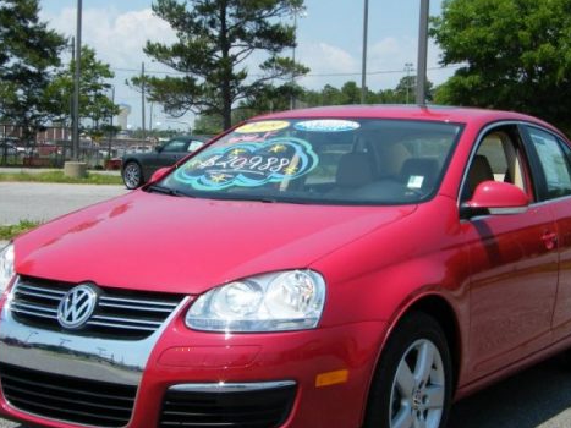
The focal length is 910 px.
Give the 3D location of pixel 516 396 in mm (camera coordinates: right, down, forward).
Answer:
(1386, 1097, 5405)

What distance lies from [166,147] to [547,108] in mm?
28968

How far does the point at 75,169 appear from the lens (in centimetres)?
2925

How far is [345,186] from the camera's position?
14.9 feet

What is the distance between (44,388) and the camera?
3.54 m

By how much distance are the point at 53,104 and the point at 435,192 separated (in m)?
48.9

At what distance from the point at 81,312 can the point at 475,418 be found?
7.94 ft

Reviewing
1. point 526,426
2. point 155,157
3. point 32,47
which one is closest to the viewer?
point 526,426

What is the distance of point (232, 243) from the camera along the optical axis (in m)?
3.71

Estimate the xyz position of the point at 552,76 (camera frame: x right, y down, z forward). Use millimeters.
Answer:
(13853, -7154, 46752)

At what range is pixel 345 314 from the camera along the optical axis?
11.3ft

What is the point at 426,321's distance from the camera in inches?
151

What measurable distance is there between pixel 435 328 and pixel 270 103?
43.3m

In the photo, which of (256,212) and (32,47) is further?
(32,47)

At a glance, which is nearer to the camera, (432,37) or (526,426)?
(526,426)

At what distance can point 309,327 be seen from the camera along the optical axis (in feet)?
11.0

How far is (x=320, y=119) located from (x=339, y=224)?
142 cm

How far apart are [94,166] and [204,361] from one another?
46.5 meters

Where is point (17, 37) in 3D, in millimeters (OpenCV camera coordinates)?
(-14241, -9407, 49032)

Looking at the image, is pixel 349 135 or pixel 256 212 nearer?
pixel 256 212

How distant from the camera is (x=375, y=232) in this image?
3.79 meters

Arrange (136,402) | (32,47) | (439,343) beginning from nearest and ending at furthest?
(136,402) → (439,343) → (32,47)

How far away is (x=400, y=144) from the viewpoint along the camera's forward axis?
4776 mm
